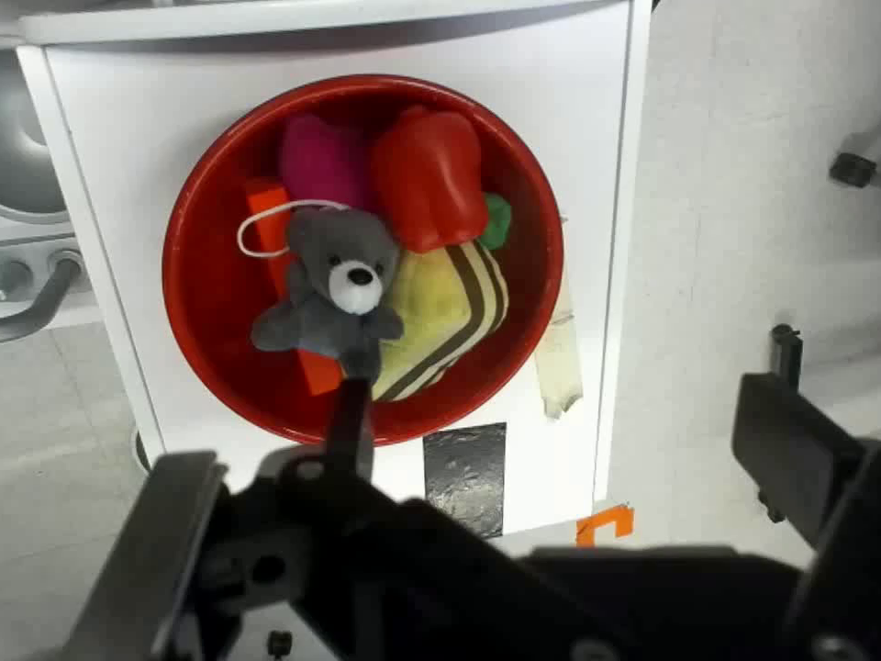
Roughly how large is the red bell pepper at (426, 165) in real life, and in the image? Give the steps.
True span: about 5.0 cm
Edges: (420, 106), (435, 248)
Span in pixels = sqrt((435 - 420)^2 + (248 - 106)^2) = 143 px
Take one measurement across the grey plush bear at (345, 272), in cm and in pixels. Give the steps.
True span: about 5.6 cm
Edges: (320, 354), (364, 212)
Span in pixels = sqrt((364 - 320)^2 + (354 - 212)^2) = 149 px
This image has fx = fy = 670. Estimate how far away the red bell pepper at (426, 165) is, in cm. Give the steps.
Depth = focal length * true span / span in pixels = 670 * 5.0 / 143 = 23.4 cm
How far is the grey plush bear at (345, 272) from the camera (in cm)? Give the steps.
Depth = focal length * true span / span in pixels = 670 * 5.6 / 149 = 25.2 cm
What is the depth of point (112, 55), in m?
0.26
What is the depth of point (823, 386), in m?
1.51
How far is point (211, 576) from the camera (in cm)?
9.6
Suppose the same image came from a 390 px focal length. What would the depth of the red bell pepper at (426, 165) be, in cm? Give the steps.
Depth = focal length * true span / span in pixels = 390 * 5.0 / 143 = 13.6 cm
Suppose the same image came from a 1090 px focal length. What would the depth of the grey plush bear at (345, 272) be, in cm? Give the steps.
Depth = focal length * true span / span in pixels = 1090 * 5.6 / 149 = 41.0 cm
